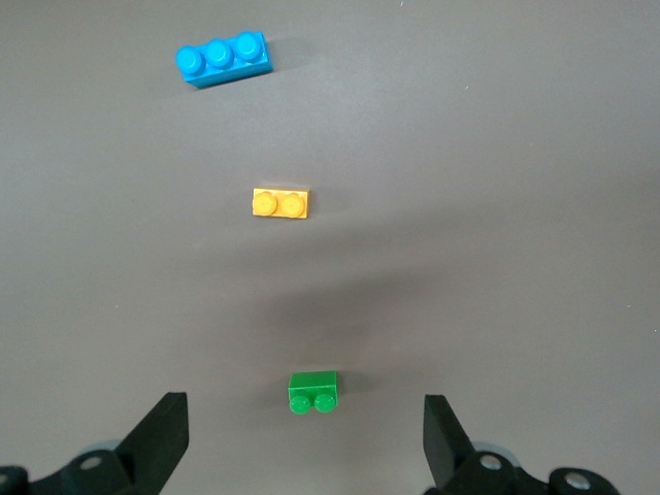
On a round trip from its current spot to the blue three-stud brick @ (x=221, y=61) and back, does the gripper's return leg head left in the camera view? no
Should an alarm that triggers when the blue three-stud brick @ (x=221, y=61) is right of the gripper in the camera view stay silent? yes
